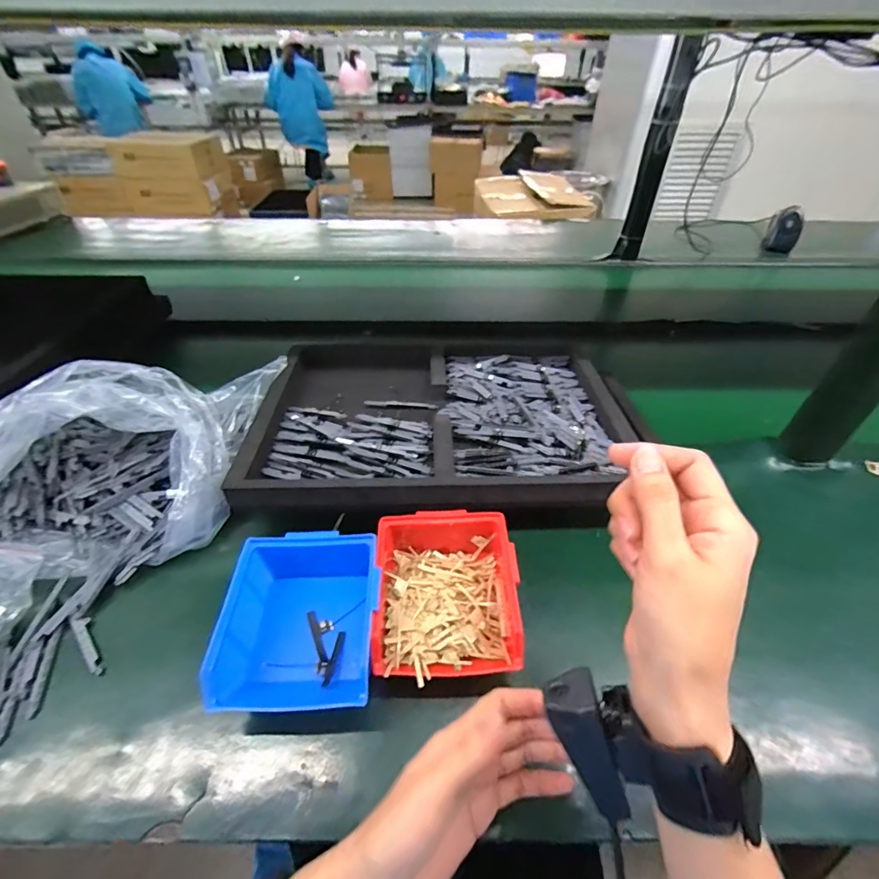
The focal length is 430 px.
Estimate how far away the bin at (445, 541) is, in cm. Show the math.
Edge pixels: (447, 510), (447, 678)
True size: about 15.3 cm
Apparent size = 678 - 510 = 168 px
Depth = focal length * true size / apparent size = 430 * 15.3 / 168 = 39.2 cm
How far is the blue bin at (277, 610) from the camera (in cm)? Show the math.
Edge pixels: (289, 533), (289, 712)
True size: about 15.7 cm
Apparent size = 712 - 533 = 179 px
Depth = focal length * true size / apparent size = 430 * 15.7 / 179 = 37.7 cm
